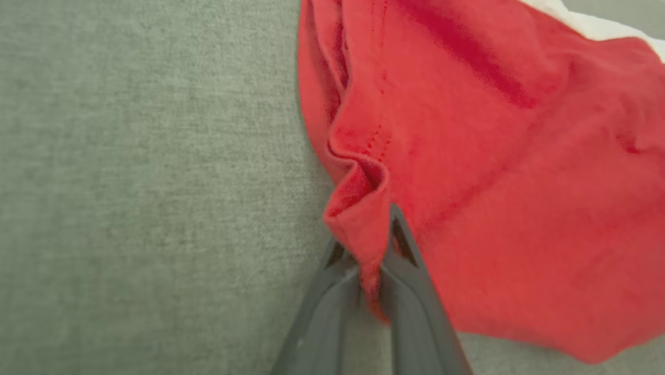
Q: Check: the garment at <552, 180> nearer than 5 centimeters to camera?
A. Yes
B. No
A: B
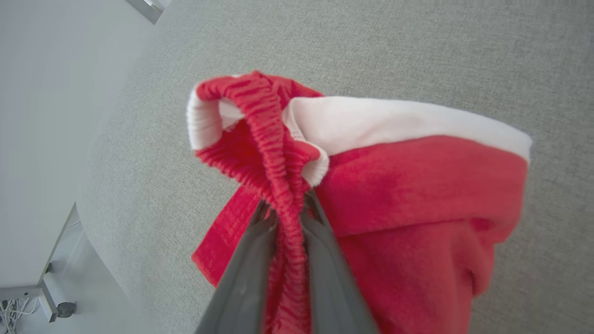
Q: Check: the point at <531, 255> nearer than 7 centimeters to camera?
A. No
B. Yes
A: A
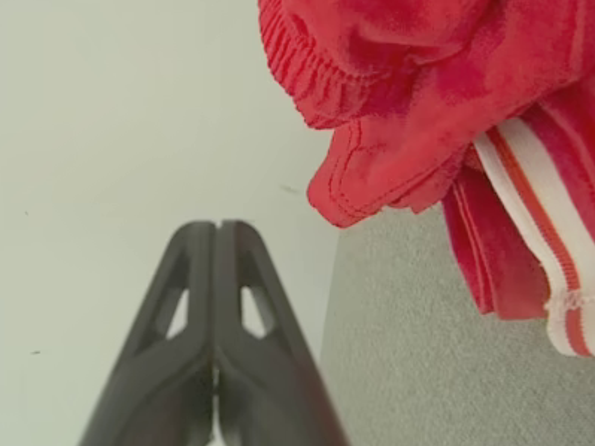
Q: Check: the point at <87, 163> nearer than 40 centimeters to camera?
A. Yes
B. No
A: B
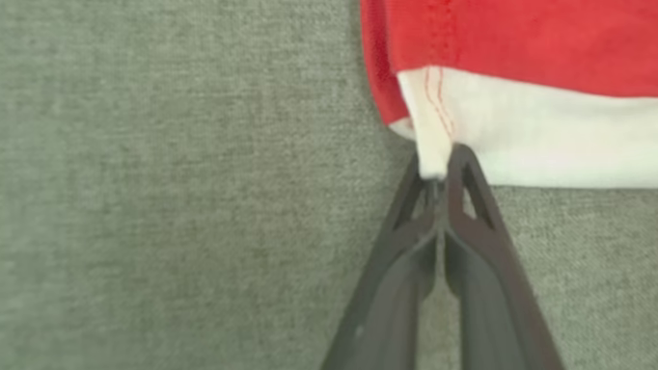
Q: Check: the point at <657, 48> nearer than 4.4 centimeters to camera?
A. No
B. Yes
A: A
